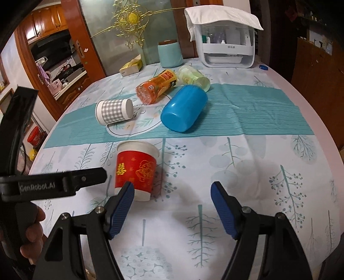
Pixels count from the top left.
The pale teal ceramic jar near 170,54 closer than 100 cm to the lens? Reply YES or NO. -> YES
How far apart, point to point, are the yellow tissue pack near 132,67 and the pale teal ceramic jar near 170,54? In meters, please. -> About 0.213 m
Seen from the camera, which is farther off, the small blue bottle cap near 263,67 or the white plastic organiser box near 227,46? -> The small blue bottle cap
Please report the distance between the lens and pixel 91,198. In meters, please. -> About 0.208 m
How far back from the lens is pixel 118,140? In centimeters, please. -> About 29.1 cm
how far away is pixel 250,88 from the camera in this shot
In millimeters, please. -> About 337 mm
